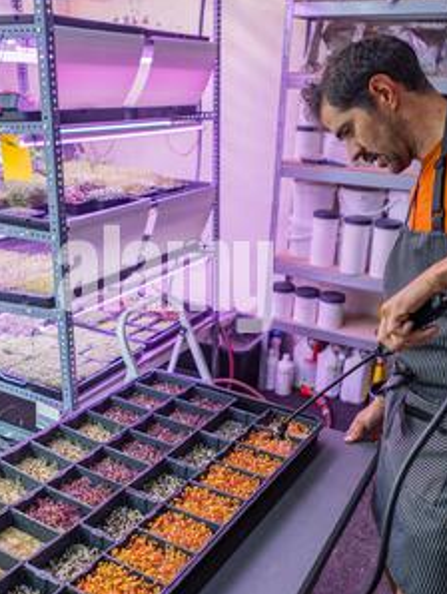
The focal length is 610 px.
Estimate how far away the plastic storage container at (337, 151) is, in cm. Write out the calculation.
Opposite edges: (332, 134), (332, 163)
True span ≈ 15.3 cm
Span in the image = 163 − 134 = 29 px
Distance = focal length × true span ÷ span in the image = 610 × 15.3 ÷ 29 = 321.8 cm
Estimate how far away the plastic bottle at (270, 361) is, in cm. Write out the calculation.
Opposite edges: (275, 332), (265, 390)
True span ≈ 35.0 cm
Span in the image = √((275 − 265)² + (390 − 332)²) = 59 px
Distance = focal length × true span ÷ span in the image = 610 × 35.0 ÷ 59 = 361.9 cm
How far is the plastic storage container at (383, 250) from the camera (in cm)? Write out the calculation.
Opposite edges: (390, 219), (371, 277)
True span ≈ 31.3 cm
Span in the image = √((390 − 371)² + (277 − 219)²) = 61 px
Distance = focal length × true span ÷ span in the image = 610 × 31.3 ÷ 61 = 313.0 cm
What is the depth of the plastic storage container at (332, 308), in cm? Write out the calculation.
Opposite edges: (330, 290), (330, 331)
True span ≈ 22.2 cm
Span in the image = 331 − 290 = 41 px
Distance = focal length × true span ÷ span in the image = 610 × 22.2 ÷ 41 = 330.3 cm
